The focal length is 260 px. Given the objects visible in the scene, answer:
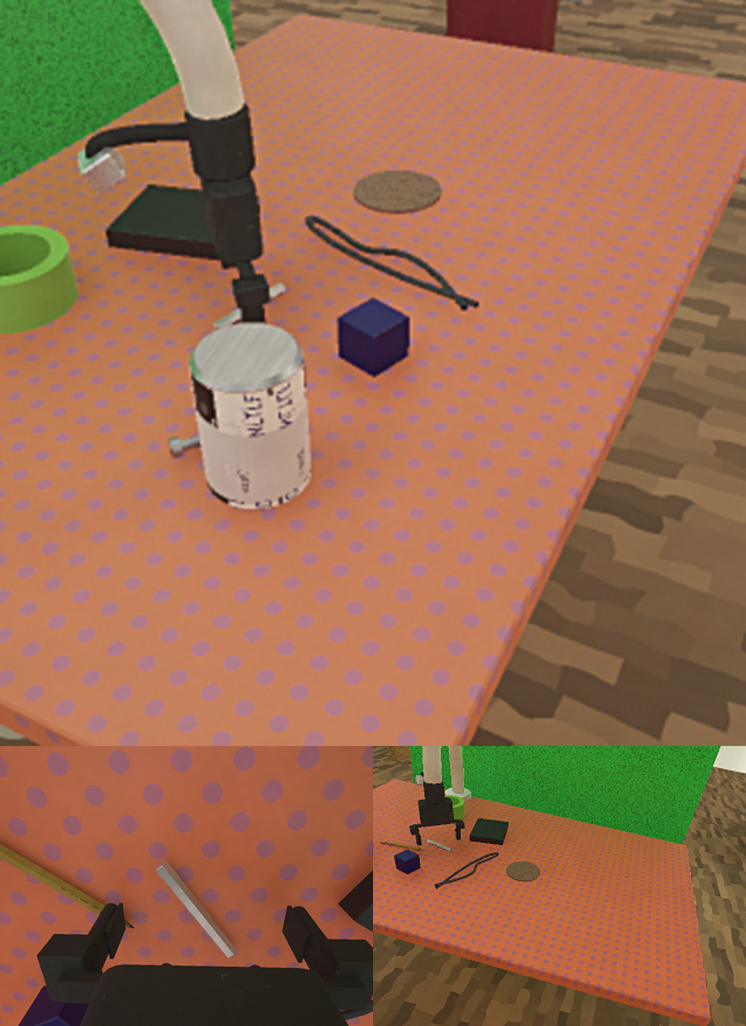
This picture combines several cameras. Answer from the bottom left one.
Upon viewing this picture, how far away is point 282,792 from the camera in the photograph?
0.136 meters

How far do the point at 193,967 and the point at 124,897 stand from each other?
0.090 meters

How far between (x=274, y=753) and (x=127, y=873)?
105mm

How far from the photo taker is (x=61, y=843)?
0.152 meters

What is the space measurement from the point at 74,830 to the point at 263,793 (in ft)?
0.353

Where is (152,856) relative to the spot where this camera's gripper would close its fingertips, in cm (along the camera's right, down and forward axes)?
(-3.2, -3.7, -0.2)

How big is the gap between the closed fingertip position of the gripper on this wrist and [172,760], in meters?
0.089

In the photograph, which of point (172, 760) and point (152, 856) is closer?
point (172, 760)

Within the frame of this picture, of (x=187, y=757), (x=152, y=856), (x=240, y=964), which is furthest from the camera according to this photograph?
(x=240, y=964)

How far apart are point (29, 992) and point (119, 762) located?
7.82 inches

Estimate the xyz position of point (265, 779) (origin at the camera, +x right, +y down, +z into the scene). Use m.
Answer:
(0.041, -0.056, 0.133)

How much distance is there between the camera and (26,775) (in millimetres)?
134

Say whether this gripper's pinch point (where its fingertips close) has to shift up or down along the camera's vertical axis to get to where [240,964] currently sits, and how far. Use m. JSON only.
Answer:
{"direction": "down", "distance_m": 0.041}

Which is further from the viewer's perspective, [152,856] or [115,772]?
[152,856]

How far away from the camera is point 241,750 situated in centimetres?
12.7

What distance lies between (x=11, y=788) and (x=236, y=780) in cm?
12.1

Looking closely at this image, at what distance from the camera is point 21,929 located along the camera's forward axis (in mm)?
182

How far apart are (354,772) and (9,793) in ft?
0.598

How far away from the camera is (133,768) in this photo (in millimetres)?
132

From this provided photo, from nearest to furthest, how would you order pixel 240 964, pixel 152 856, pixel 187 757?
1. pixel 187 757
2. pixel 152 856
3. pixel 240 964

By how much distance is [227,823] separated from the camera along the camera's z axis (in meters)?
0.144

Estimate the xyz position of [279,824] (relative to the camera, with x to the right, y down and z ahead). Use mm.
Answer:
(53, -34, 144)

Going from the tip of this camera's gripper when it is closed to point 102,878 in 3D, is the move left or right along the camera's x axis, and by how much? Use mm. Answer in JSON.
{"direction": "left", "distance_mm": 64}

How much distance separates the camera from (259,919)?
0.573 ft

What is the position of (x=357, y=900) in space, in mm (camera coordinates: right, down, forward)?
(104, 9, 155)

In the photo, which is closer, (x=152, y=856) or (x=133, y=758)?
(x=133, y=758)

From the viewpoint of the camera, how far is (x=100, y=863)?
15.7cm
